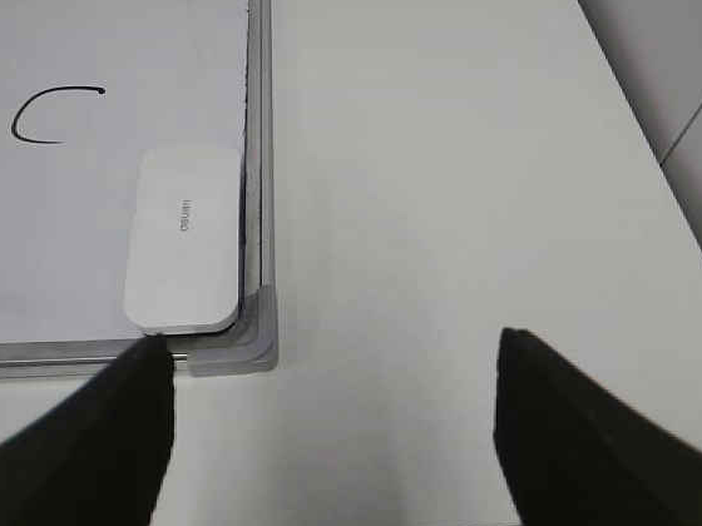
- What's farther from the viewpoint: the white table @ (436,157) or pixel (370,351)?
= white table @ (436,157)
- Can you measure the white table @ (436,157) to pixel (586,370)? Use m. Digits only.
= 0.174
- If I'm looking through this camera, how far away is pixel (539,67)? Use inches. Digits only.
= 19.5
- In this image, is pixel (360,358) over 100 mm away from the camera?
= Yes
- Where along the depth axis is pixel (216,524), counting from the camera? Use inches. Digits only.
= 11.6
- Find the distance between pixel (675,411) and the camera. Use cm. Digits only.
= 33.8
